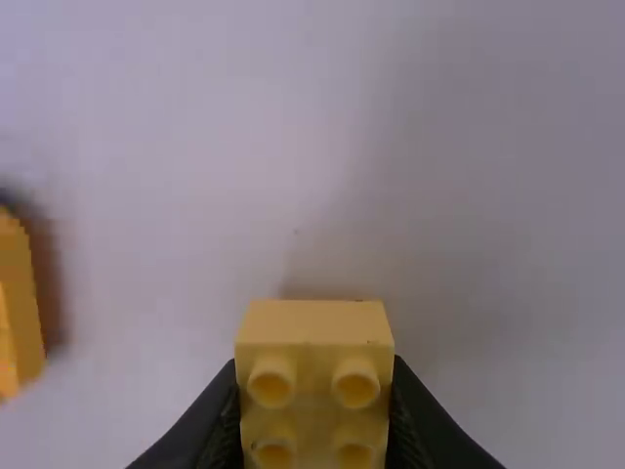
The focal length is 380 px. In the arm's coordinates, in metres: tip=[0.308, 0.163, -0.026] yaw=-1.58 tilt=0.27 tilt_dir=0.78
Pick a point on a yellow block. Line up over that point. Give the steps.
Yellow block: pixel (315, 327)
Where the gripper would land: (316, 379)
Error right in the image ≈ 0.002 m
Error up in the image ≈ 0.019 m
Image right, in the arm's axes = (cos(yaw), sin(yaw)) = (cos(-1.58), sin(-1.58)) = (-0.009, -1.000)
Image up, in the arm's axes = (-sin(yaw), cos(yaw)) = (1.000, -0.009)
Move = error right · image right + error up · image up = 0.002 · (-0.009, -1.000) + 0.019 · (1.000, -0.009) = (0.019, -0.002) m
Target = tip + move = (0.308, 0.163) + (0.019, -0.002) = (0.327, 0.161) m
Distance to move = √(0.019² + (-0.002)²) = 0.019 m
Lined up already (within 0.02 m)? 0.019 < 0.02, so yes
